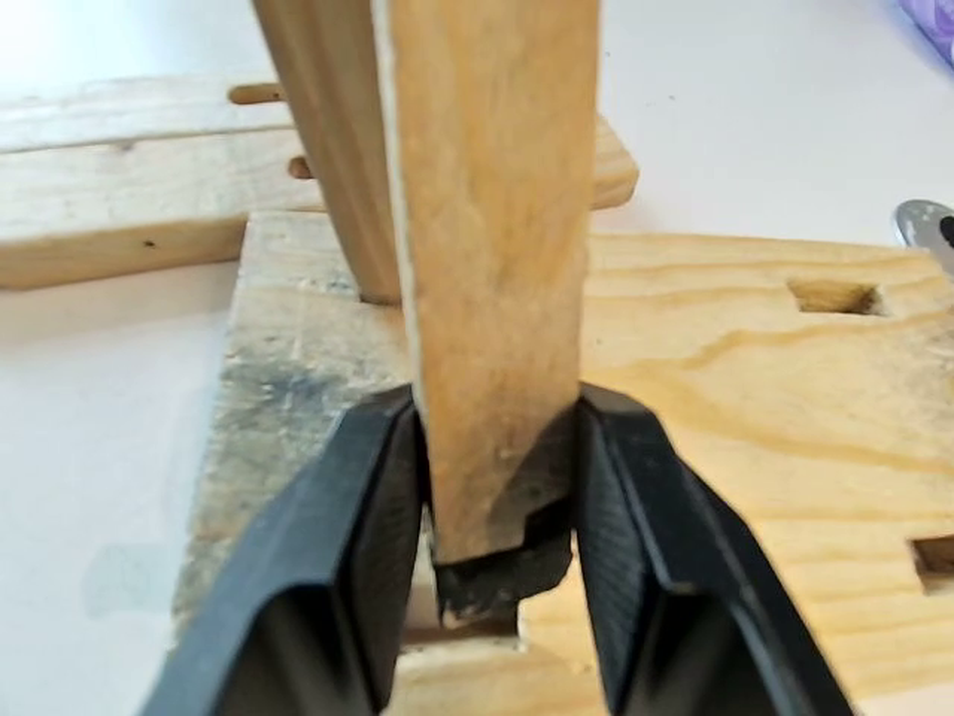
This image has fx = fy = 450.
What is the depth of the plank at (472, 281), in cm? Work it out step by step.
Actual size ≈ 2.9 cm
Endpoints: (401, 281), (582, 281)
Size in pixels = 582 - 401 = 181 px
Distance = focal length · actual size / size in pixels = 450 · 2.9 / 181 = 7.2 cm
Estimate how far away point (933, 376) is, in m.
0.140
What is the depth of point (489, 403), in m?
0.077
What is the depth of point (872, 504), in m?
0.118
